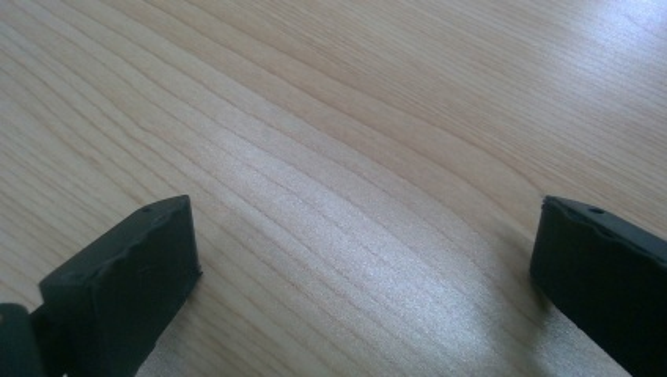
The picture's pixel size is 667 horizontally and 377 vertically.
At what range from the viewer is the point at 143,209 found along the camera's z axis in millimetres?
74

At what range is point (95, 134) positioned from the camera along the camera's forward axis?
0.118 metres

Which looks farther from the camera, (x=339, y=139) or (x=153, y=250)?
(x=339, y=139)

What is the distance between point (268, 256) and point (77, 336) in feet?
0.167

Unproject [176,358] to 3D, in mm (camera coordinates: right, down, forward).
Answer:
(-40, 44, 88)

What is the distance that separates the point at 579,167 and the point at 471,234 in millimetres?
47

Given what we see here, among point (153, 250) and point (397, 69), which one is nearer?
point (153, 250)

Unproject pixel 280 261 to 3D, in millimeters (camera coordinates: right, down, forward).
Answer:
(-15, 21, 99)

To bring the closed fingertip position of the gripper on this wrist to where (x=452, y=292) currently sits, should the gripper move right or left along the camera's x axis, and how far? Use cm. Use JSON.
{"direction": "right", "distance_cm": 2.5}

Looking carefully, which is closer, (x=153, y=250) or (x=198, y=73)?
(x=153, y=250)

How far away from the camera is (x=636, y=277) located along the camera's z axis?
0.061 m

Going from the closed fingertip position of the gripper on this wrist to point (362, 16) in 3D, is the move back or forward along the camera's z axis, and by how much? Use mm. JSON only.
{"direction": "forward", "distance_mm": 31}

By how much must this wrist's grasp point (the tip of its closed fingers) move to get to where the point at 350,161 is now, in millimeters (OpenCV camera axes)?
(-3, -18, 1)

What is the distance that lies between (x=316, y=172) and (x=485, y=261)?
0.058 m

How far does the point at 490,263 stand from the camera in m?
0.099

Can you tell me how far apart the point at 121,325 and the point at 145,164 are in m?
0.068

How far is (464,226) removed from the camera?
10.4 cm

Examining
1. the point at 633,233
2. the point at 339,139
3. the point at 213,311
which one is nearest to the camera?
the point at 633,233

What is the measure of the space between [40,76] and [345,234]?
5.17 inches

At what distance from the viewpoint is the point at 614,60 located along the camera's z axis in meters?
0.133

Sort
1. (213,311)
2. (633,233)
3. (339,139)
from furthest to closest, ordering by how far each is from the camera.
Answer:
(339,139) > (213,311) > (633,233)

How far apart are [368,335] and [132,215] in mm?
64

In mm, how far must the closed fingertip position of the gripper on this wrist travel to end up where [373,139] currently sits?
26

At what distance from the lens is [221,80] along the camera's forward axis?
0.128m

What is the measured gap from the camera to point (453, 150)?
0.115m

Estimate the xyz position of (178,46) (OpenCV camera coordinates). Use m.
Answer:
(-0.062, -0.057, 0.136)

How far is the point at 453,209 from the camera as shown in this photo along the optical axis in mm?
106
